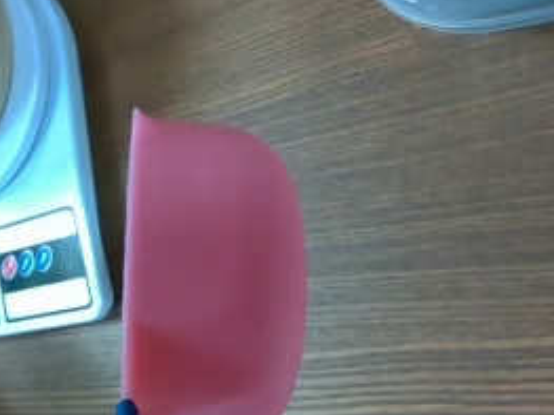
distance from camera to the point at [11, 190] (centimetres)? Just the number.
36.9
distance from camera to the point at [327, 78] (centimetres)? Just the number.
32.1
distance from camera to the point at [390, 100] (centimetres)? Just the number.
30.9
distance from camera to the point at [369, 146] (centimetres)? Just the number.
31.0
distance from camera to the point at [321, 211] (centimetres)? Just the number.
31.7
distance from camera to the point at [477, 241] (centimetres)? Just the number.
29.0
